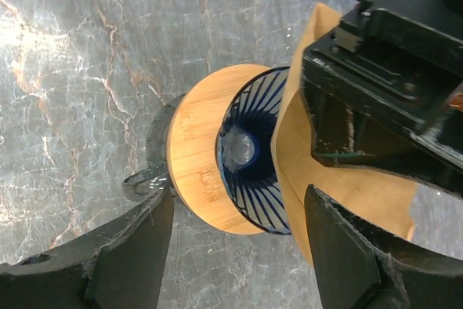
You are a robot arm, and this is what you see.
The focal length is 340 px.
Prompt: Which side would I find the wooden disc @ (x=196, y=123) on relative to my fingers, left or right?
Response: Left

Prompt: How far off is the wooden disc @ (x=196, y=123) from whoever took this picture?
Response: Around 22.1 cm

